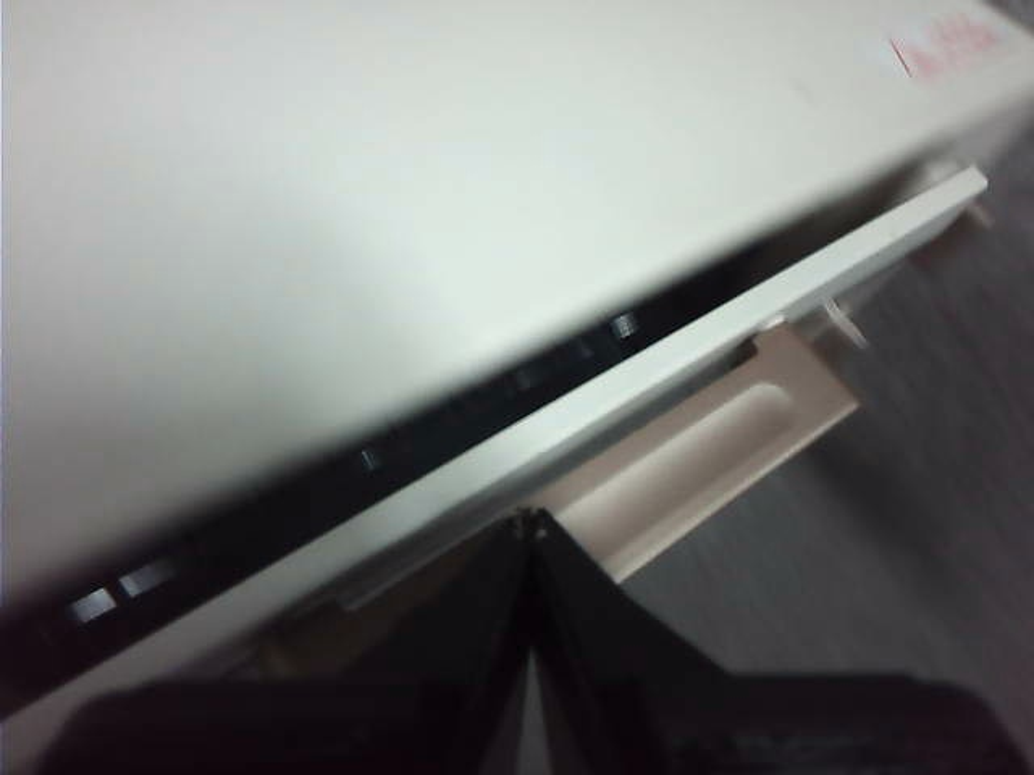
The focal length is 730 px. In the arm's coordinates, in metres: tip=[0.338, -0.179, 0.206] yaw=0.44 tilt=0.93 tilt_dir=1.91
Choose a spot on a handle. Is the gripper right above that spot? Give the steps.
Handle: at (630, 488)
Where the gripper would land: (535, 564)
Gap right in the picture ~ 0.019 m
Gap up in the picture ~ 0.017 m
Picture right, in the arm's axes = (cos(yaw), sin(yaw)) = (cos(0.44), sin(0.44)) = (0.905, 0.426)
Picture up, in the arm's axes = (-sin(yaw), cos(yaw)) = (-0.426, 0.905)
Move = gap right * picture right + gap up * picture up = 0.019 * (0.905, 0.426) + 0.017 * (-0.426, 0.905) = (0.010, 0.023) m
New position = tip + move = (0.338, -0.179) + (0.010, 0.023) = (0.348, -0.156) m
Distance to move = sqrt(0.010**2 + 0.023**2) = 0.025 m
Lined up (within 0.02 m)? 0.025 >= 0.02, so no
